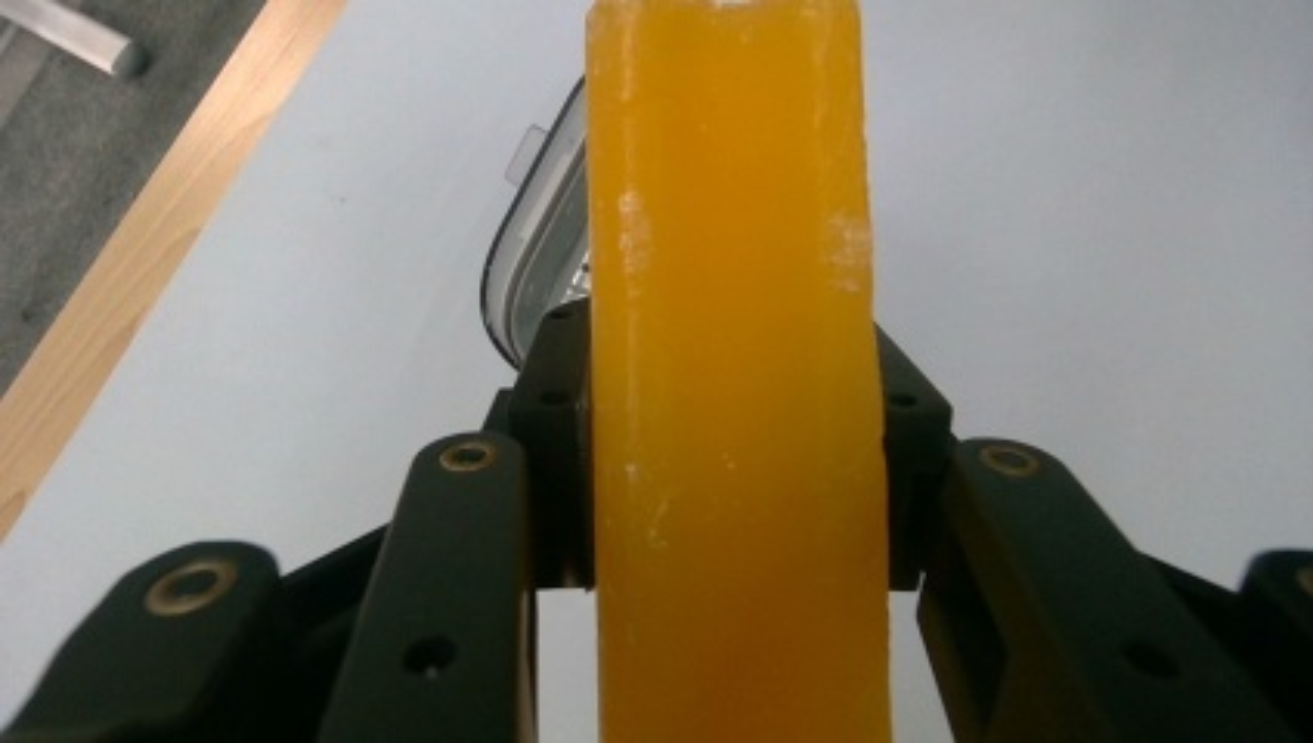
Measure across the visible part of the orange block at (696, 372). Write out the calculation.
Actual size ~ 3.3 cm
Endpoints: (592, 375), (877, 368)
Apparent size = sqrt((877 - 592)**2 + (375 - 368)**2) = 285 px
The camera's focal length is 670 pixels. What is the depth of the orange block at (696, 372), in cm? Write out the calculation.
Distance from the camera = focal length * actual size / apparent size = 670 * 3.3 / 285 = 7.8 cm
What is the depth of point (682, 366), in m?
0.076
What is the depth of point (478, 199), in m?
0.284
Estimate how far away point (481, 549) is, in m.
0.062
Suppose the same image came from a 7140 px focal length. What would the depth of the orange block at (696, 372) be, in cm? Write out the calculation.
Distance from the camera = focal length * actual size / apparent size = 7140 * 3.3 / 285 = 82.7 cm
